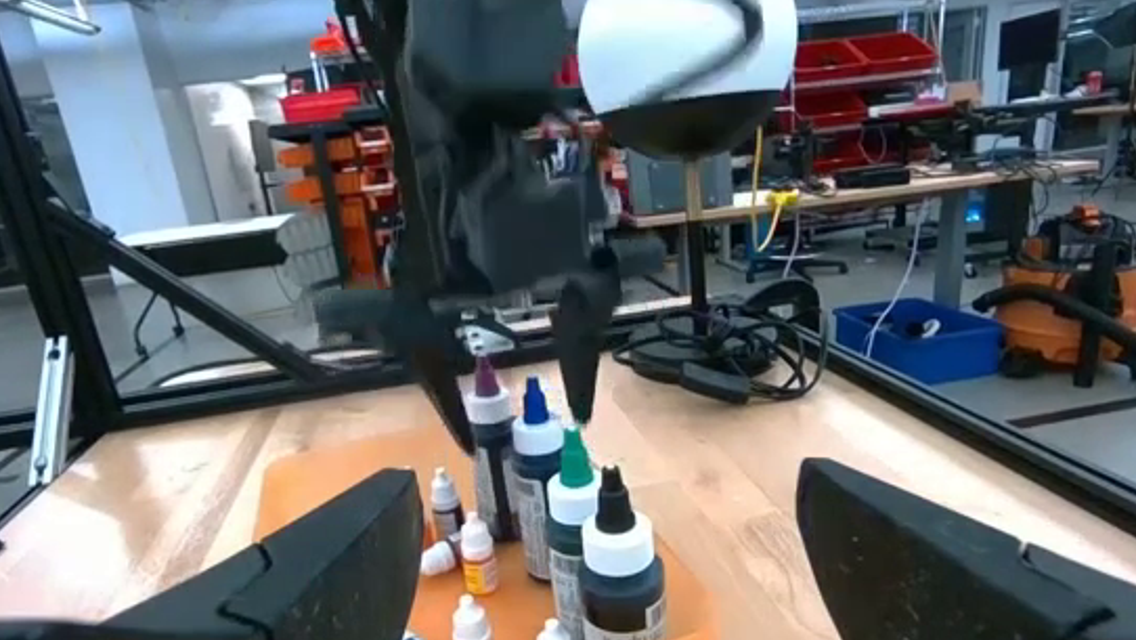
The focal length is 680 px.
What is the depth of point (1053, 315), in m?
2.405
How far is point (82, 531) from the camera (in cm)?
50.0
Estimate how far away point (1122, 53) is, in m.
4.528
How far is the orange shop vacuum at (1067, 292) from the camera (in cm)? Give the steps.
Physical size ≈ 59.7 cm
Opposite edges: (1045, 221), (1093, 375)
Size in pixels = √((1093 − 1045)² + (375 − 221)²) = 161 px
Depth = focal length × physical size ÷ size in pixels = 680 × 59.7 ÷ 161 = 252.1 cm
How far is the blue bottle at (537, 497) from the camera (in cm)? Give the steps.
Physical size ≈ 11.6 cm
Opposite edges: (537, 378), (537, 580)
Size in pixels = 580 − 378 = 202 px
Depth = focal length × physical size ÷ size in pixels = 680 × 11.6 ÷ 202 = 39.0 cm
